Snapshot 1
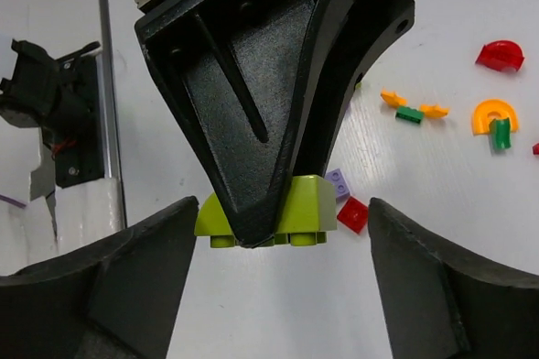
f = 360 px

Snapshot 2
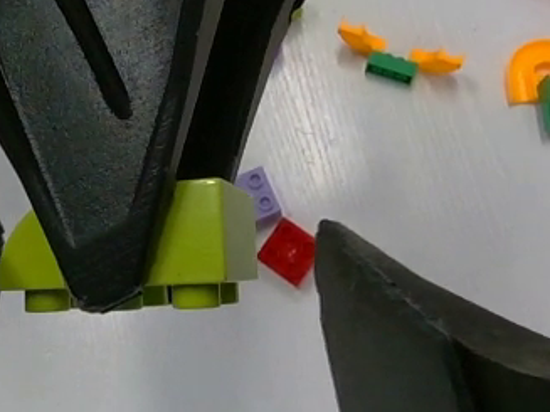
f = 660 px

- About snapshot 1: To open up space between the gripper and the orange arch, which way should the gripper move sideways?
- left
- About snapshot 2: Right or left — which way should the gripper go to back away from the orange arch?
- left
